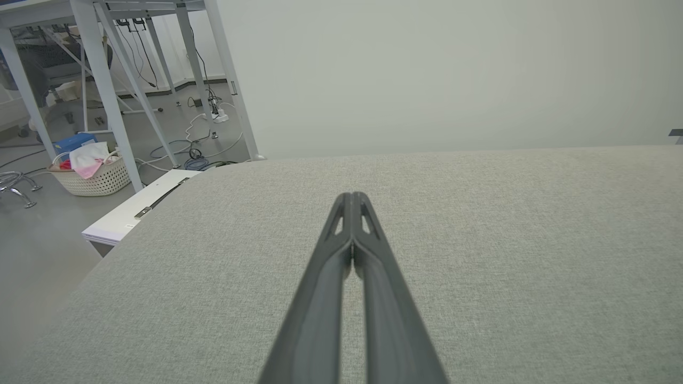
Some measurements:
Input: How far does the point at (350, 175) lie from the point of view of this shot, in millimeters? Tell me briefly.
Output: In this image, the depth of the point at (350, 175) is roughly 417 mm.
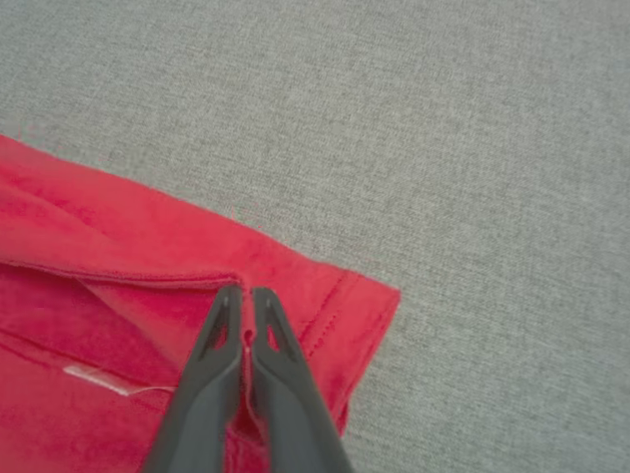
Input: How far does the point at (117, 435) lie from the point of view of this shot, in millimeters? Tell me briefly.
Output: In this image, the depth of the point at (117, 435) is roughly 132 mm.
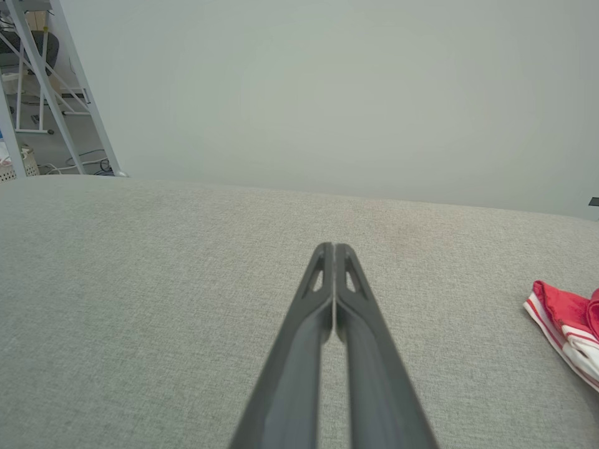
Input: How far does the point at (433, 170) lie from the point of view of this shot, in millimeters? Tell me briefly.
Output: In this image, the depth of the point at (433, 170) is roughly 644 mm.
